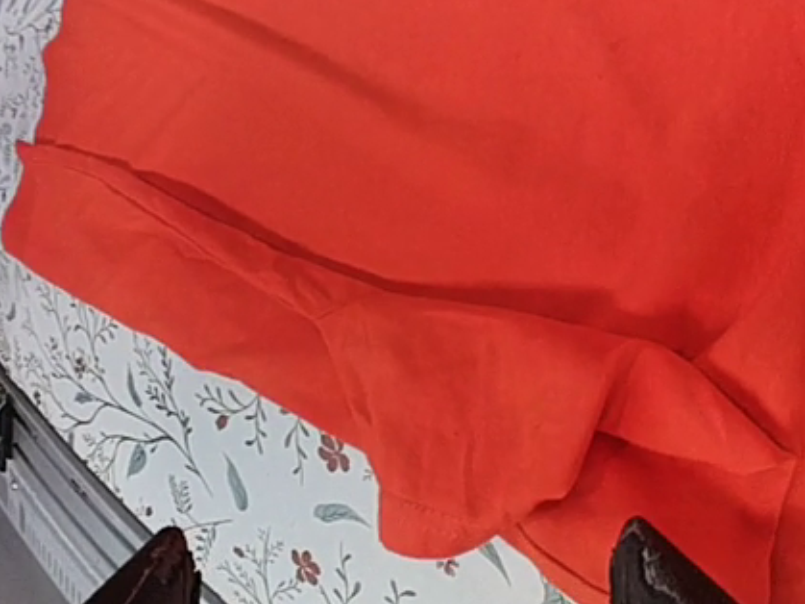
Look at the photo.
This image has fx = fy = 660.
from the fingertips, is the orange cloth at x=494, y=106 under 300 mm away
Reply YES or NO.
YES
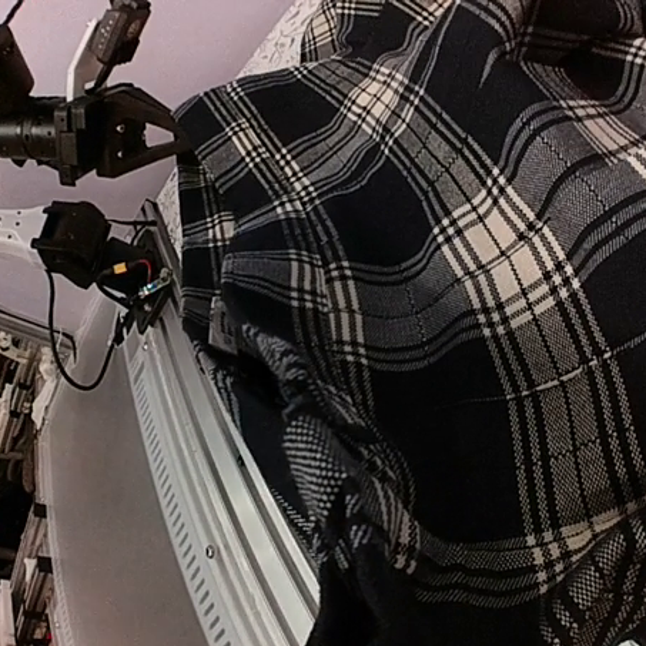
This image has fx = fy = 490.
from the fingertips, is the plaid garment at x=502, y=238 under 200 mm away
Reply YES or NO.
YES
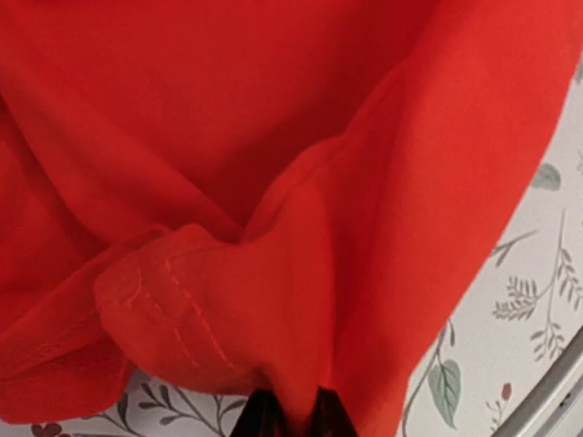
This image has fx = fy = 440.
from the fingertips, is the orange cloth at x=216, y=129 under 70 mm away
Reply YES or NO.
NO
